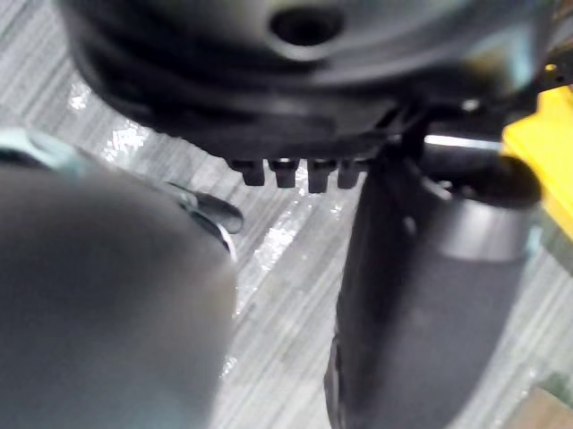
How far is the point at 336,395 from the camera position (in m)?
0.077

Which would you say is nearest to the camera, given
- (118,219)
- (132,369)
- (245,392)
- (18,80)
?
(132,369)

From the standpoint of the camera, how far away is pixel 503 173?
0.049 m

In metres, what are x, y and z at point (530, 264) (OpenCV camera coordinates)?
(0.667, 0.102, 0.768)

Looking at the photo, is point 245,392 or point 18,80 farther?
point 245,392

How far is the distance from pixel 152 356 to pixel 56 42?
2.286 ft

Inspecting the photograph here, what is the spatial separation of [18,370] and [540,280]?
1068mm

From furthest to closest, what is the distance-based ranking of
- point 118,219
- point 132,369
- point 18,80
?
point 18,80 → point 118,219 → point 132,369

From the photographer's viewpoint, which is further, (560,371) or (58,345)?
(560,371)

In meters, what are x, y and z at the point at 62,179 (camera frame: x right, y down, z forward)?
(-0.095, -0.020, 0.106)

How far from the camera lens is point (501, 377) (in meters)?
0.820

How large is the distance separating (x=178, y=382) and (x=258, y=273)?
50.1 cm

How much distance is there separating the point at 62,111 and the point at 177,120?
2.193 ft

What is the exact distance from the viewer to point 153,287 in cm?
11.8

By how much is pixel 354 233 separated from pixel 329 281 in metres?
0.607

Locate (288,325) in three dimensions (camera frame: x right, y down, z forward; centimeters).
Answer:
(-2.5, 23.7, 65.5)

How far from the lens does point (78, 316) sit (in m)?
0.079

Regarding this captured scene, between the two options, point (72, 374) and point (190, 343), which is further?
point (190, 343)

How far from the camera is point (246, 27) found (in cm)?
3.9

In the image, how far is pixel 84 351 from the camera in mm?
77

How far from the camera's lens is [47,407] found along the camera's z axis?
0.289 feet

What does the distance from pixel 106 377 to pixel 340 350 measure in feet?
0.240

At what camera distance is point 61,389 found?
9.5cm
